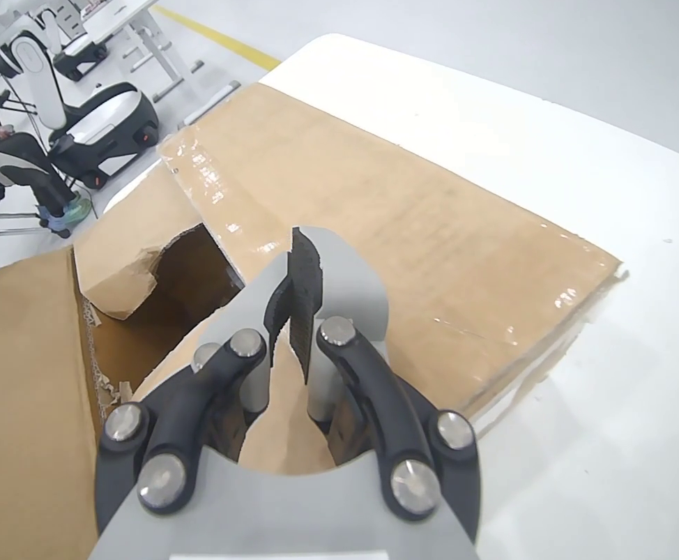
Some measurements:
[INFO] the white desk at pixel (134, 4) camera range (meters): 1.468
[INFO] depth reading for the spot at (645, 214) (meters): 0.286
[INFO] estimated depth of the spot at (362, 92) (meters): 0.493
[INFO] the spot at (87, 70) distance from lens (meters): 3.203
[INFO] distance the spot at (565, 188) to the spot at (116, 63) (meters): 4.257
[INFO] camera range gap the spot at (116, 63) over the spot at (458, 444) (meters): 2.915
